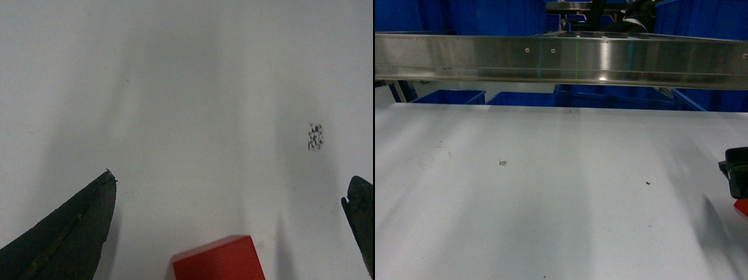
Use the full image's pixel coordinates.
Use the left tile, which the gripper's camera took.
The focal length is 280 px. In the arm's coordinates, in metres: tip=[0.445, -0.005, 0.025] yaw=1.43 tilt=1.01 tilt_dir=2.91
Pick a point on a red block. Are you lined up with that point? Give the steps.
Red block: pixel (219, 260)
Where the gripper would land if lowered straight down: (207, 208)
Error right in the image: about 0.003 m
Error up in the image: about -0.026 m
Image right, in the arm's axes = (cos(yaw), sin(yaw)) = (cos(1.43), sin(1.43)) = (0.140, 0.990)
Image up, in the arm's axes = (-sin(yaw), cos(yaw)) = (-0.990, 0.140)
Move = error right * image right + error up * image up = 0.003 * (0.140, 0.990) + (-0.026) * (-0.990, 0.140) = (0.026, -0.001) m
New position = tip + move = (0.445, -0.005) + (0.026, -0.001) = (0.471, -0.006) m
Distance to move = sqrt(0.026^2 + (-0.001)^2) = 0.026 m
Lined up (within 0.02 m)? 0.026 >= 0.02, so no
